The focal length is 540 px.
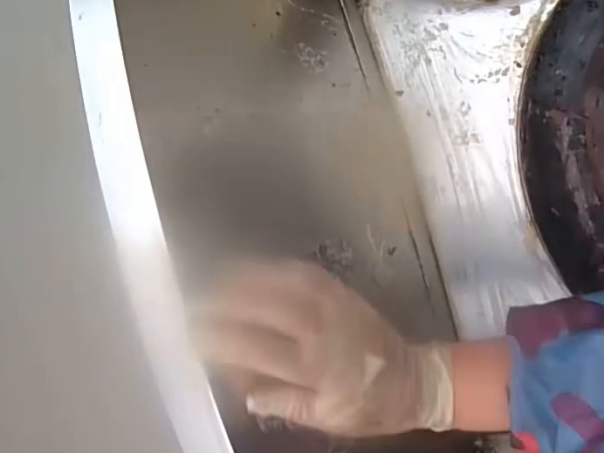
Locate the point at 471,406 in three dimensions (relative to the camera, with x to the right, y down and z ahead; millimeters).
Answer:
(106, 113, 310)

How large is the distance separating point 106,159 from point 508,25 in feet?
1.352

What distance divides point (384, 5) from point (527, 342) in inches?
16.31

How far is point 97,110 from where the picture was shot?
31.5cm

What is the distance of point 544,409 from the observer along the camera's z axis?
0.279 m

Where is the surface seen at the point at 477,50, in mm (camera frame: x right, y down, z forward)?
(179, -188, 517)

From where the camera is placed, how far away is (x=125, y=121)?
0.299m

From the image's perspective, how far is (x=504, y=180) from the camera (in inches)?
20.40

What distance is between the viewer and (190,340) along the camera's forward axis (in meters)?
0.286

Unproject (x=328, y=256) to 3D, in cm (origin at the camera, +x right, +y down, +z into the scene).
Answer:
(1.8, 2.0, 35.6)

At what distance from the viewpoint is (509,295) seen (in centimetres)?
52.8

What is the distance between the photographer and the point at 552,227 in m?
0.429

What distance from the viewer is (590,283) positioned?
401 millimetres

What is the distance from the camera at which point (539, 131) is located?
16.44 inches
